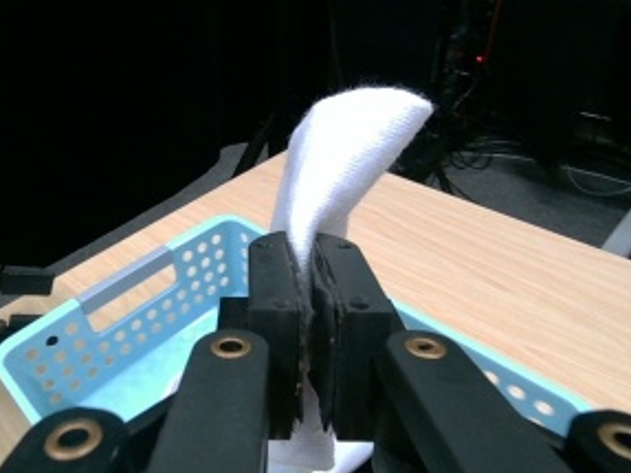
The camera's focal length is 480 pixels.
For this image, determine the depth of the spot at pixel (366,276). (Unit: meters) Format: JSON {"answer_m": 0.090}
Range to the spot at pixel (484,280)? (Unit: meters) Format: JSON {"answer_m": 0.467}
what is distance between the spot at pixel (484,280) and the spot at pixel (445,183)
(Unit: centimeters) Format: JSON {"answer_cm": 126.8}
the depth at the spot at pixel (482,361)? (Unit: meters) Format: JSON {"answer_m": 0.292}
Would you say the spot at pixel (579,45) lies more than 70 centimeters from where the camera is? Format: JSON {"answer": true}
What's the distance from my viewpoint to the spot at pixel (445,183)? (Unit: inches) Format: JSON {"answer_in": 66.3}
